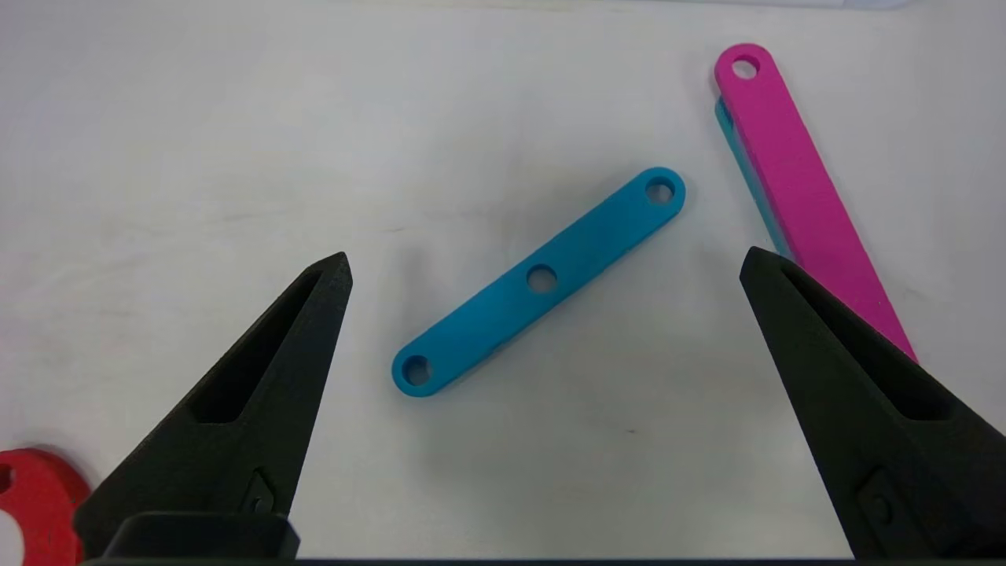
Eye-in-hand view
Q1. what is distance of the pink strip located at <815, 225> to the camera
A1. Approximately 16.1 centimeters.

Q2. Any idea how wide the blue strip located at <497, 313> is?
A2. Approximately 1.8 centimeters.

